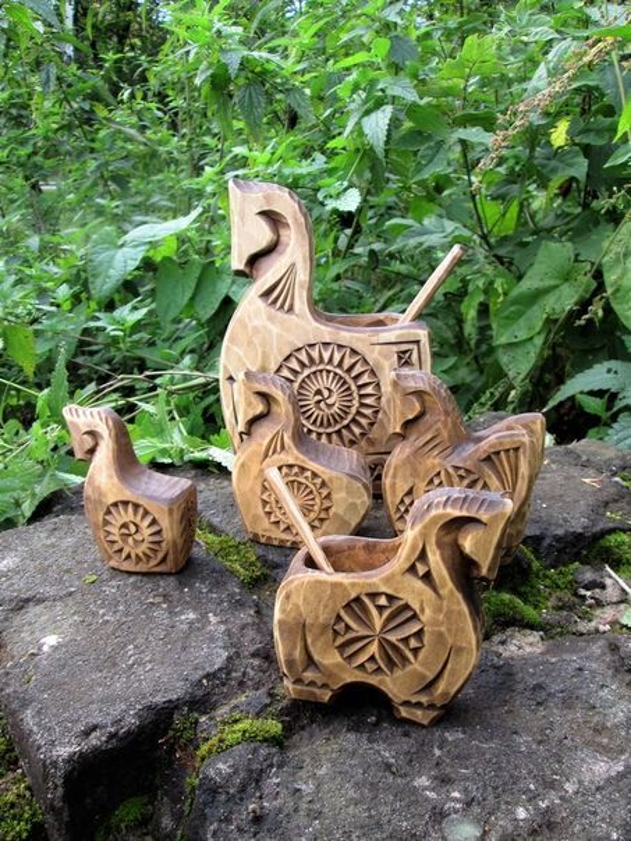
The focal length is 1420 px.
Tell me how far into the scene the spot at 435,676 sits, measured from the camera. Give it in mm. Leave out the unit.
748
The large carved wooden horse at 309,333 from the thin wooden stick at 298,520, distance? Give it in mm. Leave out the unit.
201
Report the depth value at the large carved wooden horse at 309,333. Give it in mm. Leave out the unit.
956
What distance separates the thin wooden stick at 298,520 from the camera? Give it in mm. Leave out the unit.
790
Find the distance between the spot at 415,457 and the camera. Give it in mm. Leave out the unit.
889
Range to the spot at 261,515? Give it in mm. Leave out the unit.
932
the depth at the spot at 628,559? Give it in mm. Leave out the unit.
936
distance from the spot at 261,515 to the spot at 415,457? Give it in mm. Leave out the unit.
114
